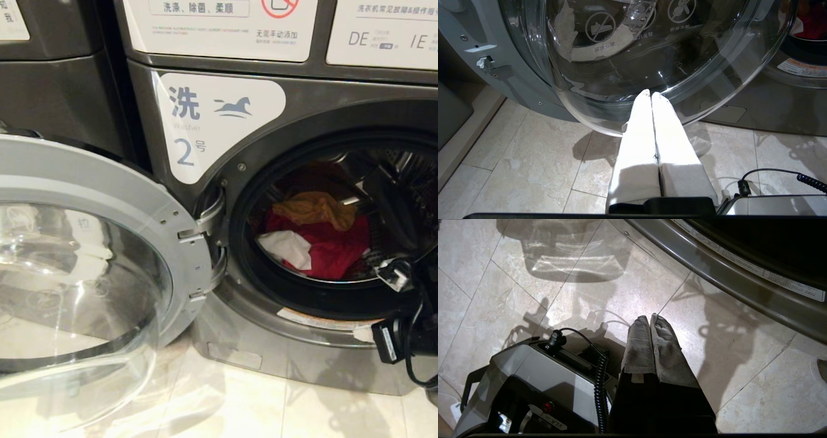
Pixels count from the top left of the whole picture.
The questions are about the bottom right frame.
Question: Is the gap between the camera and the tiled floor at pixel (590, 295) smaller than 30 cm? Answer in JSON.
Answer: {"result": false}

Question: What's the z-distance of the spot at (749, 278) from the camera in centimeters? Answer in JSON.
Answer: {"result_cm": 27.7}

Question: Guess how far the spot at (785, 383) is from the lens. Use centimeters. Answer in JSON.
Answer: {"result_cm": 56.6}

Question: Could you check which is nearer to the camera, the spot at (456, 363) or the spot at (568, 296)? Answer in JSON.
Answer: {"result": "spot at (568, 296)"}

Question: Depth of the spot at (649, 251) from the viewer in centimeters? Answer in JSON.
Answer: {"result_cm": 62.8}

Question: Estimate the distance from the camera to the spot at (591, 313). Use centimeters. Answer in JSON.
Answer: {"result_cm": 71.0}

